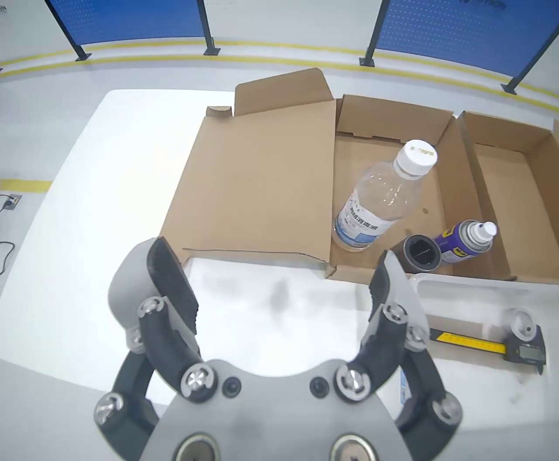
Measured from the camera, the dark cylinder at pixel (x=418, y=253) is 10.9 inches away.
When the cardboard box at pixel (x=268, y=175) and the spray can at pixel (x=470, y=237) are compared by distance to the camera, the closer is the spray can.
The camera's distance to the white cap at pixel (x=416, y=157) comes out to 6.7 inches.
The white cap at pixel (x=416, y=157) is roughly 1.2 inches across.
